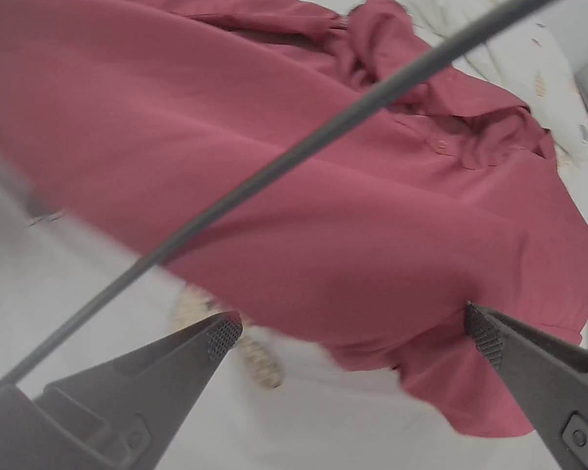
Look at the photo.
Is the spot at pixel column 483, row 72 farther from the camera than the spot at pixel column 418, row 48, or is it the other way around?
1) the spot at pixel column 483, row 72
2) the spot at pixel column 418, row 48
=> 1
Camera distance of the spot at pixel column 176, row 297?
1) 70.2cm
2) 32.1cm
3) 14.7cm
=> 3
Camera-wise, the spot at pixel column 474, row 109 or the spot at pixel column 247, row 399, which is closer?
1) the spot at pixel column 474, row 109
2) the spot at pixel column 247, row 399
=> 2
Guess how far the spot at pixel column 344, row 67 is from the lens.
1) 14.2cm
2) 9.6cm
3) 21.1cm
=> 3
